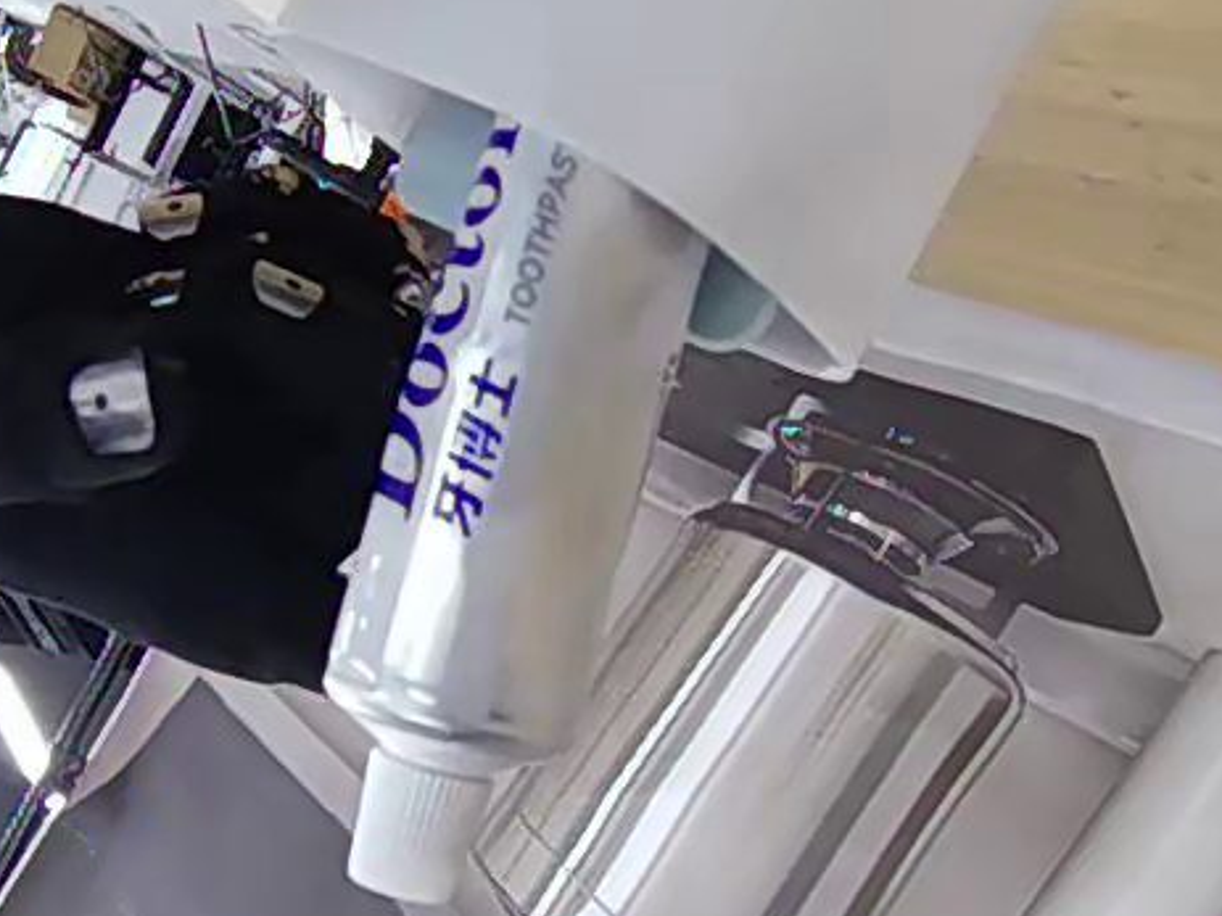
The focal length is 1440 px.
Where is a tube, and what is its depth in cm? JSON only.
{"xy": [523, 423], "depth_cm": 18.1}
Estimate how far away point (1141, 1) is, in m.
0.312
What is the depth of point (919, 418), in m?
0.719
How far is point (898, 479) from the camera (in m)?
0.712
